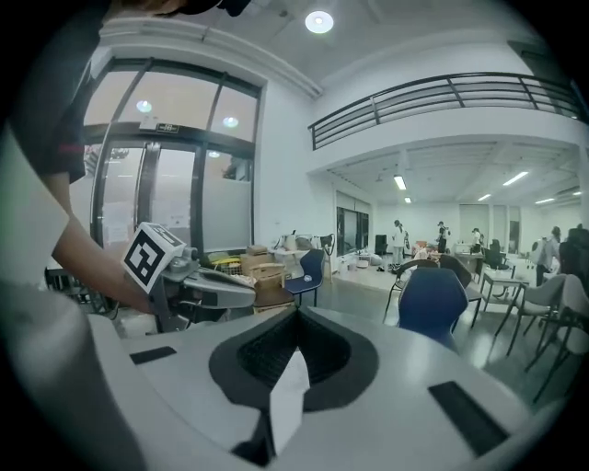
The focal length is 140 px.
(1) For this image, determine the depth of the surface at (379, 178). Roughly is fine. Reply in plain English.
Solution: The range from the camera to the surface at (379, 178) is 3.6 m.
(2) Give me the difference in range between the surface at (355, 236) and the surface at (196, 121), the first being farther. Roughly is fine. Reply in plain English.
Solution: Relative to the surface at (196, 121), the surface at (355, 236) is further back by 4.5 m.
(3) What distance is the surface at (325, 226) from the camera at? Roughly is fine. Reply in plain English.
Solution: The camera sees the surface at (325, 226) at a depth of 4.4 m.
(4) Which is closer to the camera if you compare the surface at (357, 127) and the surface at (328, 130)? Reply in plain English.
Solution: Of the surface at (328, 130) and the surface at (357, 127), the one nearer the lens is the surface at (357, 127).
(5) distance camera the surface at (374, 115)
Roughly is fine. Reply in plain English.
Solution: By my estimate, the surface at (374, 115) is 2.3 m from the camera.
